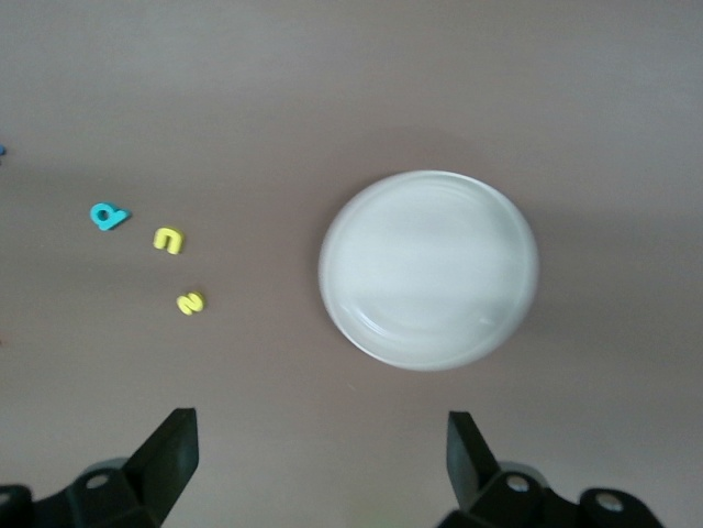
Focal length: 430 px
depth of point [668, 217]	399 mm
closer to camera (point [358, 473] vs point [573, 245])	point [573, 245]
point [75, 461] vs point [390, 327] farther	point [75, 461]
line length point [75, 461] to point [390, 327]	428 mm
